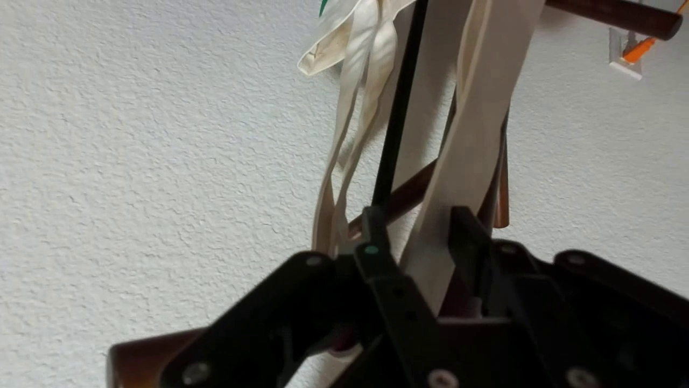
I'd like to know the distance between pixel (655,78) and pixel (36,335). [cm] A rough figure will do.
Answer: ~103 centimetres
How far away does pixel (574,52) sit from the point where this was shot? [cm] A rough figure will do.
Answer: ~73 centimetres
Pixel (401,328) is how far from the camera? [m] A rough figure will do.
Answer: ~0.08 metres
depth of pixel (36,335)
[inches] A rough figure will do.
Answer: ~14 inches
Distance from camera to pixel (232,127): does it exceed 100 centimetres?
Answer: nope
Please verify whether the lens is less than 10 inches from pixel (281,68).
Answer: nope
